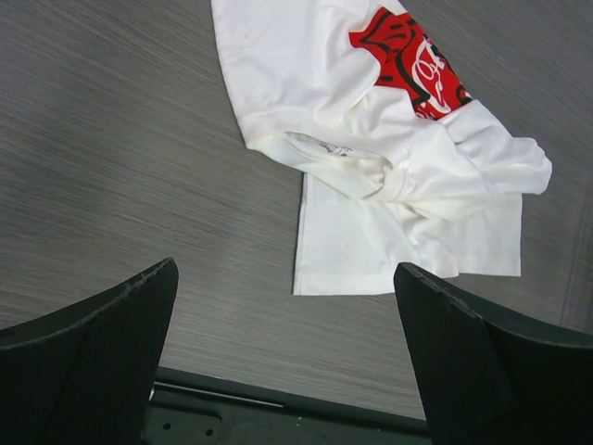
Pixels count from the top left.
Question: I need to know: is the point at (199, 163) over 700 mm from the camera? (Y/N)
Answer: N

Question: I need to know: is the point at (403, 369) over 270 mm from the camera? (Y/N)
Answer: Y

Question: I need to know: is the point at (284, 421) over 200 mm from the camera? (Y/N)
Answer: Y

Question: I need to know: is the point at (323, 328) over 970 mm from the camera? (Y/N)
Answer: N

